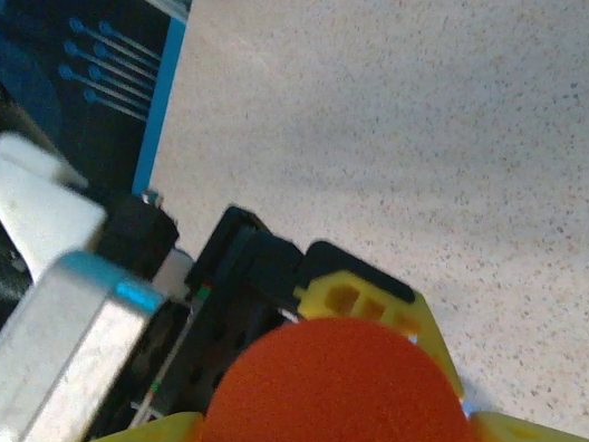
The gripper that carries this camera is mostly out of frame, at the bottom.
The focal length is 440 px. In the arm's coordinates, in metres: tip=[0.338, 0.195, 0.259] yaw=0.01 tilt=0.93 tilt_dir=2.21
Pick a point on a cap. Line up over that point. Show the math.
Cap: at (334, 430)
Going straight down, the gripper lands at: (336, 434)
Offset right in the image ≈ 0.011 m
Offset up in the image ≈ 0.003 m
Image right, in the arm's axes = (cos(yaw), sin(yaw)) = (cos(0.01), sin(0.01)) = (1.000, 0.010)
Image up, in the arm's axes = (-sin(yaw), cos(yaw)) = (-0.010, 1.000)
Move = offset right * image right + offset up * image up = 0.011 * (1.000, 0.010) + 0.003 * (-0.010, 1.000) = (0.011, 0.003) m
Goal = tip + move = (0.338, 0.195) + (0.011, 0.003) = (0.349, 0.198) m
Distance to move = sqrt(0.011^2 + 0.003^2) = 0.011 m
Lined up already (within 0.02 m)? 0.011 < 0.02, so yes
